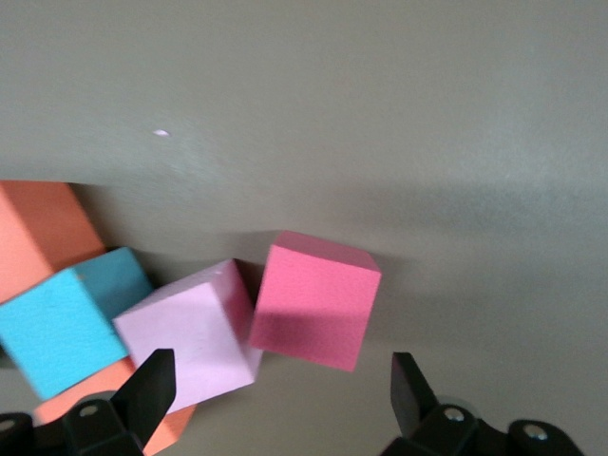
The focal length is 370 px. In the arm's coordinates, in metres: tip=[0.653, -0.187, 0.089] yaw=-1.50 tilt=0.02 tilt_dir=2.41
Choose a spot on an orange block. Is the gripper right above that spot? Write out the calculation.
Orange block: at (38, 233)
Going straight down, the gripper lands at: (289, 338)
Error right in the picture ≈ -0.142 m
Error up in the picture ≈ 0.060 m
Picture right, in the arm's axes = (cos(yaw), sin(yaw)) = (cos(-1.50), sin(-1.50)) = (0.071, -0.997)
Picture up, in the arm's axes = (-sin(yaw), cos(yaw)) = (0.997, 0.071)
Move = error right · picture right + error up · picture up = -0.142 · (0.071, -0.997) + 0.060 · (0.997, 0.071) = (0.050, 0.146) m
Target = tip + move = (0.653, -0.187) + (0.050, 0.146) = (0.703, -0.041) m
Length of the move = √(0.050² + 0.146²) = 0.154 m
Lined up (within 0.02 m)? 0.154 ≥ 0.02, so no
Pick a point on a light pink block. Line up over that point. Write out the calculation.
Light pink block: at (190, 332)
Going straight down, the gripper lands at: (289, 338)
Error right in the picture ≈ -0.055 m
Error up in the picture ≈ 0.004 m
Picture right, in the arm's axes = (cos(yaw), sin(yaw)) = (cos(-1.50), sin(-1.50)) = (0.071, -0.997)
Picture up, in the arm's axes = (-sin(yaw), cos(yaw)) = (0.997, 0.071)
Move = error right · picture right + error up · picture up = -0.055 · (0.071, -0.997) + 0.004 · (0.997, 0.071) = (0.000, 0.055) m
Target = tip + move = (0.653, -0.187) + (0.000, 0.055) = (0.653, -0.132) m
Length of the move = √(0.000² + 0.055²) = 0.055 m
Lined up before the move (within 0.02 m)? 0.055 ≥ 0.02, so no
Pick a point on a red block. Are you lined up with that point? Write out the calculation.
Red block: at (318, 299)
Going straight down, the gripper lands at: (289, 338)
Error right in the picture ≈ 0.017 m
Error up in the picture ≈ 0.022 m
Picture right, in the arm's axes = (cos(yaw), sin(yaw)) = (cos(-1.50), sin(-1.50)) = (0.071, -0.997)
Picture up, in the arm's axes = (-sin(yaw), cos(yaw)) = (0.997, 0.071)
Move = error right · picture right + error up · picture up = 0.017 · (0.071, -0.997) + 0.022 · (0.997, 0.071) = (0.023, -0.015) m
Target = tip + move = (0.653, -0.187) + (0.023, -0.015) = (0.676, -0.202) m
Length of the move = √(0.023² + (-0.015)²) = 0.027 m
Lined up (within 0.02 m)? 0.027 ≥ 0.02, so no
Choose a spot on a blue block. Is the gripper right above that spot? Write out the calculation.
Blue block: at (63, 323)
Going straight down, the gripper lands at: (289, 338)
Error right in the picture ≈ -0.127 m
Error up in the picture ≈ 0.010 m
Picture right, in the arm's axes = (cos(yaw), sin(yaw)) = (cos(-1.50), sin(-1.50)) = (0.071, -0.997)
Picture up, in the arm's axes = (-sin(yaw), cos(yaw)) = (0.997, 0.071)
Move = error right · picture right + error up · picture up = -0.127 · (0.071, -0.997) + 0.010 · (0.997, 0.071) = (0.001, 0.127) m
Target = tip + move = (0.653, -0.187) + (0.001, 0.127) = (0.654, -0.060) m
Length of the move = √(0.001² + 0.127²) = 0.127 m
Lined up (within 0.02 m)? 0.127 ≥ 0.02, so no
